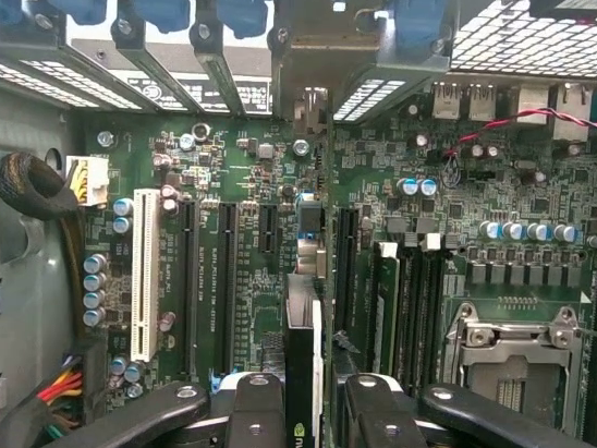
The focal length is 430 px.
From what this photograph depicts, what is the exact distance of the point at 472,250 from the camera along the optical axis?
0.230m

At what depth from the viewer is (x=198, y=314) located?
8.84 inches

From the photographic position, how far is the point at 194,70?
134 mm

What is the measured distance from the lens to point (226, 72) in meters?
0.132

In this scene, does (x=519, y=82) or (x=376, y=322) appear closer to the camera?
(x=519, y=82)

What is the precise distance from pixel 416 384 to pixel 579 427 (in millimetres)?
98

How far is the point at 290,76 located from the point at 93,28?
0.184ft

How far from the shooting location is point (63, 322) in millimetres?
213

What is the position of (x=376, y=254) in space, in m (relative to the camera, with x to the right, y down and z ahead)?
(0.040, 0.016, 0.224)

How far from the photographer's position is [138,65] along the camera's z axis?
0.411ft

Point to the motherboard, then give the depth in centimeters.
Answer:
[265,177], 22.1 centimeters

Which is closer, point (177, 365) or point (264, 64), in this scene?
point (264, 64)

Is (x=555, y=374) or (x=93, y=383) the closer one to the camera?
(x=93, y=383)

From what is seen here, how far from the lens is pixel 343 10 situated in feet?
0.352

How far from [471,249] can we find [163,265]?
6.38 inches

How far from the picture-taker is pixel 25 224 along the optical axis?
0.170 meters

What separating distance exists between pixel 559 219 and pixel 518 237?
0.028m

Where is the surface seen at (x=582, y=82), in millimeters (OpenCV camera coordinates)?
(127, -64, 193)
